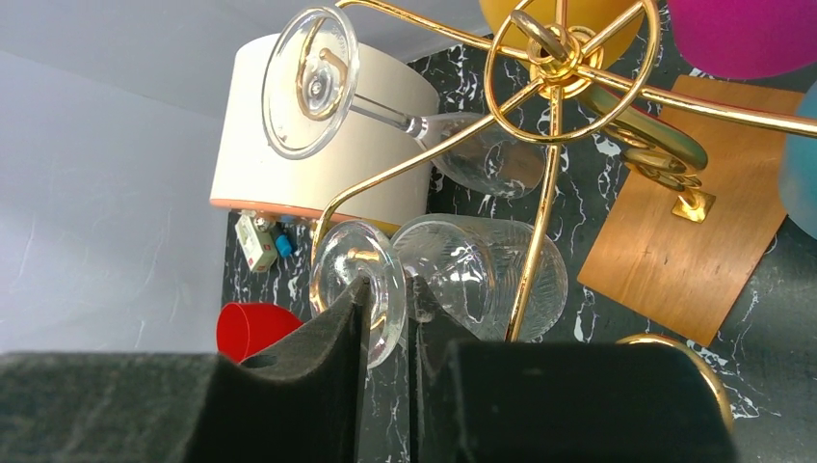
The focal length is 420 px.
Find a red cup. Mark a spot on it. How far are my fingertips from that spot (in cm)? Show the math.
Where the fingertips would meet: pixel (387, 285), depth ≈ 14.9 cm
Red cup: pixel (253, 322), depth ≈ 53.1 cm
Ahead = object depth - fingertip depth = 53.1 - 14.9 = 38.2 cm
Right of the fingertips ≈ -19.0 cm
Down from the fingertips ≈ 9.3 cm
Distance = √(ahead² + right² + down²) = √(38.2² + (-19.0)² + 9.3²) = 43.7 cm
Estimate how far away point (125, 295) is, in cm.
79.7
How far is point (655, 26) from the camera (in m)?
0.120
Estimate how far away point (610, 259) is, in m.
0.398
